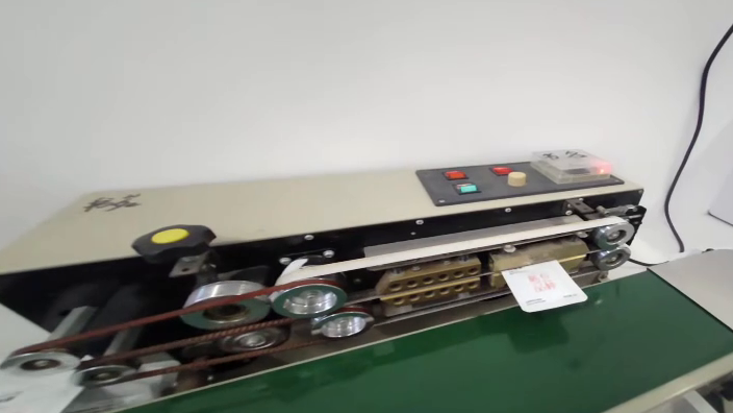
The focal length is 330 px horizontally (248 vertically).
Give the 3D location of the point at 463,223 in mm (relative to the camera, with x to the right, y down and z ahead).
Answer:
(87, 21, 321)

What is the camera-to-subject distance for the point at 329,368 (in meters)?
0.38

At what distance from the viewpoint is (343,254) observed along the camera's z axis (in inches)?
12.82

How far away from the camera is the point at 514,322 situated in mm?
321

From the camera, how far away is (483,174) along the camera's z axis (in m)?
0.38

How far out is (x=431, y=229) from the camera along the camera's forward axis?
0.32 meters

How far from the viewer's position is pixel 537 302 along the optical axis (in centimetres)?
25.9

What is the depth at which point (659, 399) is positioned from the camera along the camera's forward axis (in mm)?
183

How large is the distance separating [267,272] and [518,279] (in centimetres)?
21.1

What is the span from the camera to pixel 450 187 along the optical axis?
1.156 feet

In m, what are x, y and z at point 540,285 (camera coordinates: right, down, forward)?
(0.150, 0.098, 0.274)

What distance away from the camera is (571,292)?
0.26 m

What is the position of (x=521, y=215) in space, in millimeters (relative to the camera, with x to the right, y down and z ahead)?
(149, 12, 318)
